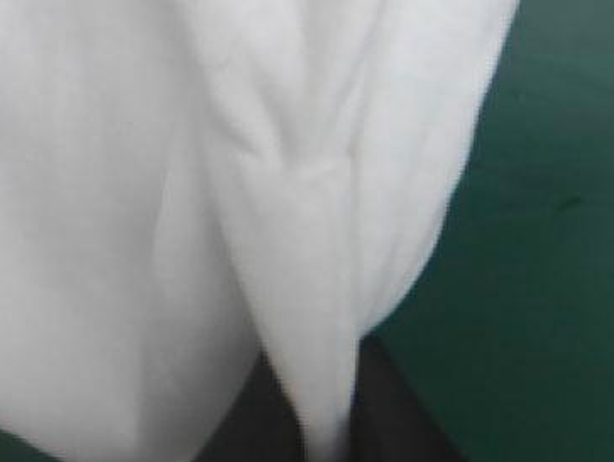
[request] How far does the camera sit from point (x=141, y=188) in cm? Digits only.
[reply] 15.1
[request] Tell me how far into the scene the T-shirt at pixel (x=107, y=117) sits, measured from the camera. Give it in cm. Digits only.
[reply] 15.0
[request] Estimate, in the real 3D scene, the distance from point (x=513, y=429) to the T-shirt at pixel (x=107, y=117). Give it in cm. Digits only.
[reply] 10.2
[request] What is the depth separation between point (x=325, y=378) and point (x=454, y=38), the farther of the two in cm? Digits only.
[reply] 2.9
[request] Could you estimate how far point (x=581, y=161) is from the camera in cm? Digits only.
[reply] 15.4
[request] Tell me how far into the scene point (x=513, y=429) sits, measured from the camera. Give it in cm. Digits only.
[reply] 17.5
